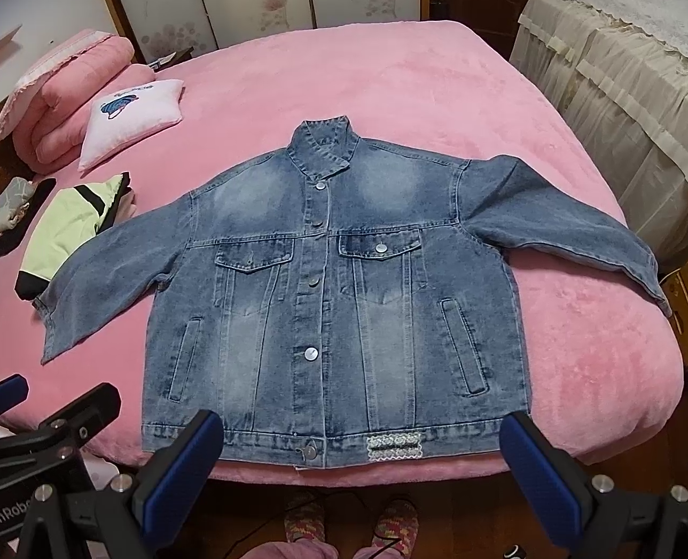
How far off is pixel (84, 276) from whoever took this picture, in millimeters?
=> 468 mm
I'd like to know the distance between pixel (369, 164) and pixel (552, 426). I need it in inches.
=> 20.5 in
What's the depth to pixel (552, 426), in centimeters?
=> 32.0 cm
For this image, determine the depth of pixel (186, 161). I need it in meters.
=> 0.708 m
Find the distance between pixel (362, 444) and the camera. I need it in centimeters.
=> 33.8 cm
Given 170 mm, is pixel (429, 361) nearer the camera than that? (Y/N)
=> N
